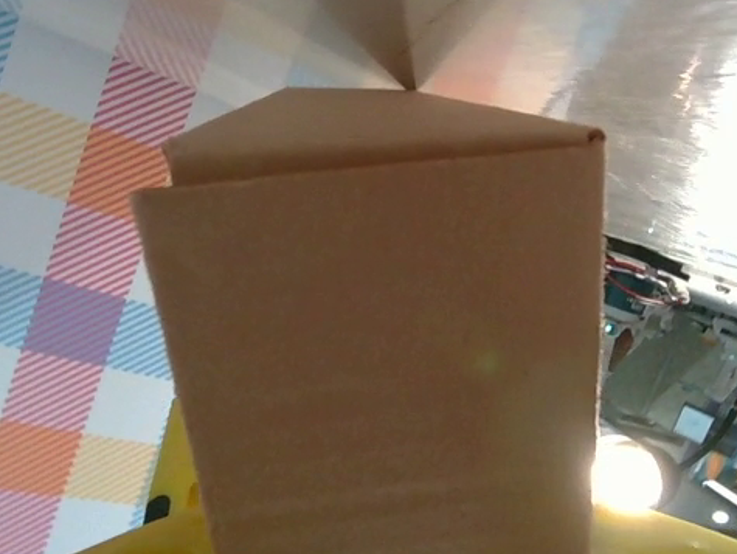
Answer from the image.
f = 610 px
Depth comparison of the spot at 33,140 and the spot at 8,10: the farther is the spot at 33,140.
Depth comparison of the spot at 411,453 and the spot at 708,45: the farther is the spot at 708,45.
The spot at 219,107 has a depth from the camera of 70 cm.
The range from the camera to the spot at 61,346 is 71 cm.
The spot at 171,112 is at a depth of 68 cm.
